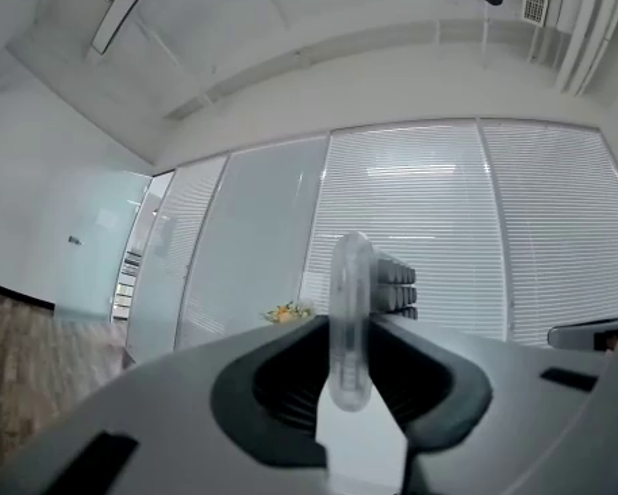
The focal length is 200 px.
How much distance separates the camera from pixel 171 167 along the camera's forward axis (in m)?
2.247

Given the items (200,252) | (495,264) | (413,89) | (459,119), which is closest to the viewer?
(495,264)

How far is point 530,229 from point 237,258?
1.713 m

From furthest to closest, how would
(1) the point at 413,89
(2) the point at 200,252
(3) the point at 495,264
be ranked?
(2) the point at 200,252
(1) the point at 413,89
(3) the point at 495,264

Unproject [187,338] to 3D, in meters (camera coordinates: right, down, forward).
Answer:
(-0.933, 0.702, 1.451)

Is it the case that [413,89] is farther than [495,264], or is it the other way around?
[413,89]

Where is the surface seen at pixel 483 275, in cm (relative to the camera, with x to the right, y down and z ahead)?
(77.7, 15.2, 72.8)

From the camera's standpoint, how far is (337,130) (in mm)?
1279

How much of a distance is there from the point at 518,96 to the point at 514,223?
100.1cm

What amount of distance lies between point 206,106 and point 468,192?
3121 mm

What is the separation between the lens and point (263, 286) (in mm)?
1247

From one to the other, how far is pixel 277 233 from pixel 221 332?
0.761 m

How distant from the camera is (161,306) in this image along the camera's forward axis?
165.6 cm

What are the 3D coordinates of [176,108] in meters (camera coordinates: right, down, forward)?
(-1.937, -1.838, 2.288)

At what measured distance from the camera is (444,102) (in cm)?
95.3

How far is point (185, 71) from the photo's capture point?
5.441ft

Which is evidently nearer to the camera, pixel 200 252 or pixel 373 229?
pixel 373 229

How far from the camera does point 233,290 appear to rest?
134.2cm

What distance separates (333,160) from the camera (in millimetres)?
1235

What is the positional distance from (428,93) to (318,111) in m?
0.842

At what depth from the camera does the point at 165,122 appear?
2.431 meters

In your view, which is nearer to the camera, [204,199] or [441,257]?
[441,257]

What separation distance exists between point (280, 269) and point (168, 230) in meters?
1.414
